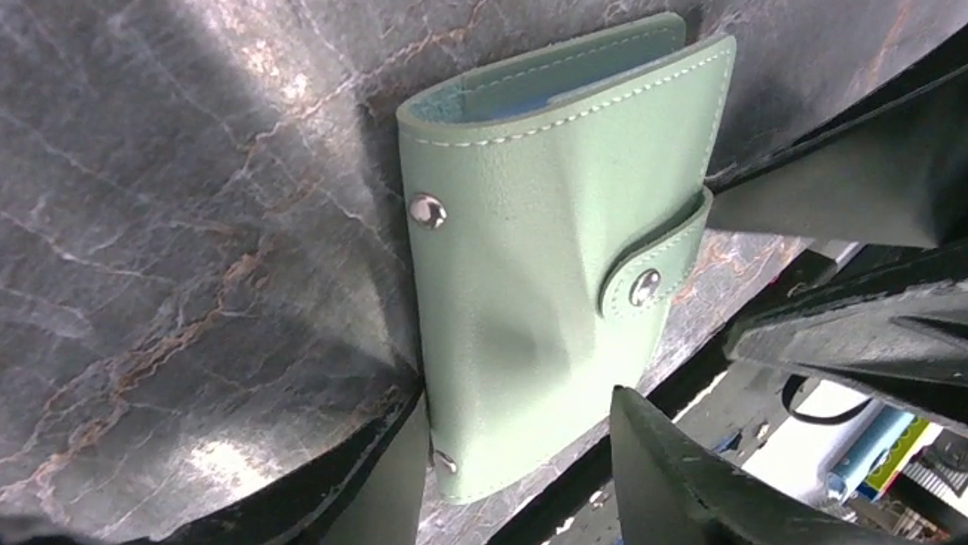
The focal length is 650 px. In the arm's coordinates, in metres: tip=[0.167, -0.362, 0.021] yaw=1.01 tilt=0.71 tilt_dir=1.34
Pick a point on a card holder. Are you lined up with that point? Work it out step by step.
Card holder: at (556, 144)
Going straight down, the gripper lands at: (516, 401)
Offset right in the picture ~ 0.004 m
Offset up in the picture ~ 0.064 m
Picture right, in the arm's axes = (cos(yaw), sin(yaw)) = (cos(1.01), sin(1.01)) = (0.532, 0.847)
Picture up, in the arm's axes = (-sin(yaw), cos(yaw)) = (-0.847, 0.532)
Move = offset right * picture right + offset up * picture up = 0.004 * (0.532, 0.847) + 0.064 * (-0.847, 0.532) = (-0.052, 0.037) m
New position = tip + move = (0.167, -0.362) + (-0.052, 0.037) = (0.115, -0.325) m
Length of the move = sqrt((-0.052)**2 + 0.037**2) = 0.064 m
Lined up (within 0.02 m)? 0.064 >= 0.02, so no
